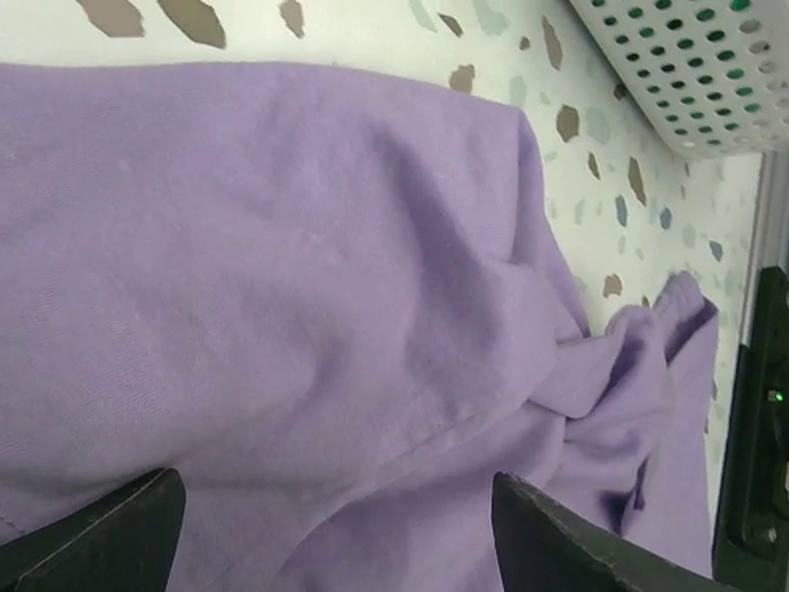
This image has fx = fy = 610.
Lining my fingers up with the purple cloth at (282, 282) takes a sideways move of 1.4 centimetres left.
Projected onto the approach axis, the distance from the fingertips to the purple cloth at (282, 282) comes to 4.5 centimetres.
